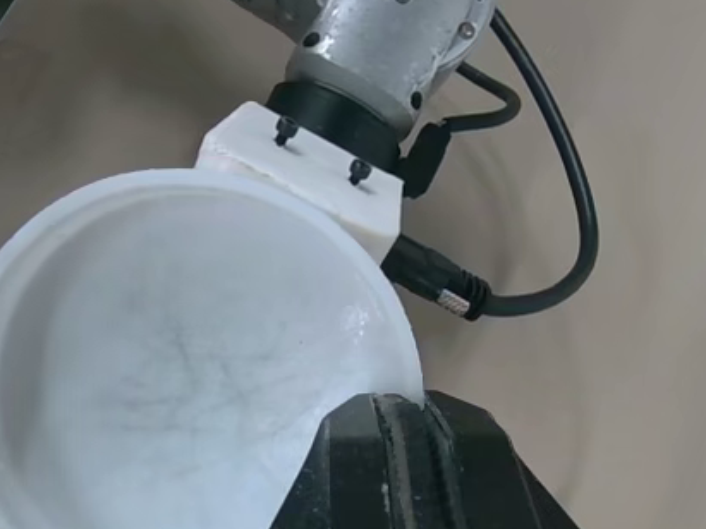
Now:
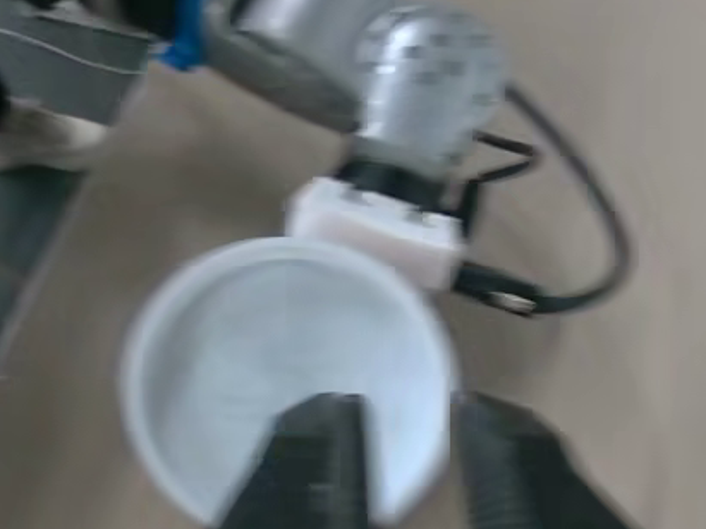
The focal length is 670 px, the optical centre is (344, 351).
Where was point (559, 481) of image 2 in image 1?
on the gripper
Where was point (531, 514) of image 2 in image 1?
on the gripper
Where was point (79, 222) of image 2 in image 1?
out of view
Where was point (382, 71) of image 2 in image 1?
out of view
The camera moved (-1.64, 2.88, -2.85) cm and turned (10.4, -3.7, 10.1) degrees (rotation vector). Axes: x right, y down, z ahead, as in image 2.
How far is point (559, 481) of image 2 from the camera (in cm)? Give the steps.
Same point in image 1: it moves with the camera, so can't triangulate
Depth by eye: about 7.1 cm
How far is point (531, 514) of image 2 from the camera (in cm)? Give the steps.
Same point in image 1: it moves with the camera, so can't triangulate
Depth by eye: about 6.7 cm
